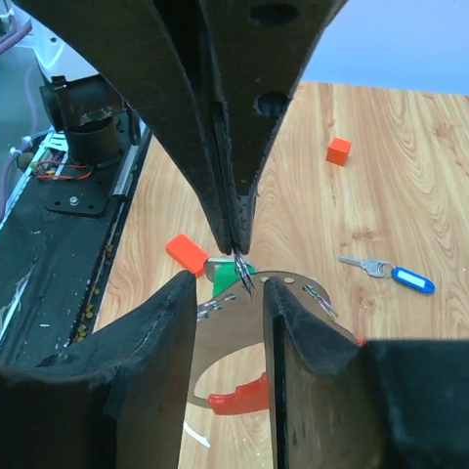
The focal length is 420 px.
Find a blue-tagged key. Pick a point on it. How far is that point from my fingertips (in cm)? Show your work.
Where the fingertips would meet: at (229, 283), depth ≈ 14.9 cm
Blue-tagged key: at (404, 276), depth ≈ 46.0 cm
Forward = object depth - fingertip depth = 46.0 - 14.9 = 31.1 cm
Right of the fingertips ≈ 18.0 cm
Down from the fingertips ≈ 3.0 cm
Distance = sqrt(forward^2 + right^2 + down^2) = sqrt(31.1^2 + 18.0^2 + 3.0^2) = 36.1 cm
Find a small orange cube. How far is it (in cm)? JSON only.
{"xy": [340, 146], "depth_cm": 56.9}
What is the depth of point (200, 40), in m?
0.089
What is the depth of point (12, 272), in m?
0.439
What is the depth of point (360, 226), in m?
0.512
